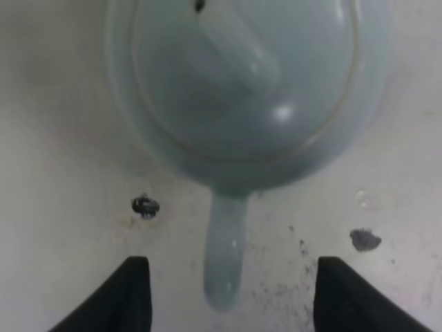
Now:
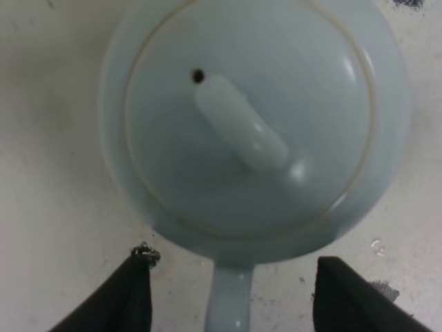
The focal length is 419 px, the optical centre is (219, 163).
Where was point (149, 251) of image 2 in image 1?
[149, 202]
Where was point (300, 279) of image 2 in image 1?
[290, 227]
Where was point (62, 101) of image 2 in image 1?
[66, 57]
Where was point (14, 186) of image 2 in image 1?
[19, 139]
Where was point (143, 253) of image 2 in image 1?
[143, 204]
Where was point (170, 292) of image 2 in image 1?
[169, 240]
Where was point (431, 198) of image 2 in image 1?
[413, 151]
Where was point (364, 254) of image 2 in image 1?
[350, 203]
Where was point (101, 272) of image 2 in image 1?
[103, 222]
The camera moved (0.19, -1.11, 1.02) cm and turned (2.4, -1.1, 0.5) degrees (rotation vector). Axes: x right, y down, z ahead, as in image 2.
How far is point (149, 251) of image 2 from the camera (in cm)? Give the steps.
Same point in image 1: (149, 202)
Lens distortion: small
Without the rotation = (149, 202) rotated by (-2.4, 1.1, -0.5) degrees = (157, 220)
Disparity in y = 220 - 251 = -31 px
Pixels from centre = 220 - 163 = 57 px
Depth = (focal length × move down - pixels from centre × move ahead) / disparity = (419 × (-1.11) - 57 × 1.02) / (-31) = (-465.09 - 58.14) / (-31) = -523.23 / (-31) = 16.9 cm
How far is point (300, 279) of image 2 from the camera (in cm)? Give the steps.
Same point in image 1: (290, 227)
Lens distortion: small
Without the rotation = (290, 227) rotated by (-2.4, 1.1, -0.5) degrees = (299, 245)
Disparity in y = 245 - 279 = -34 px
Pixels from centre = 245 - 163 = 82 px
Depth = (focal length × move down - pixels from centre × move ahead) / disparity = (419 × (-1.11) - 82 × 1.02) / (-34) = (-465.09 - 83.64) / (-34) = -548.73 / (-34) = 16.1 cm
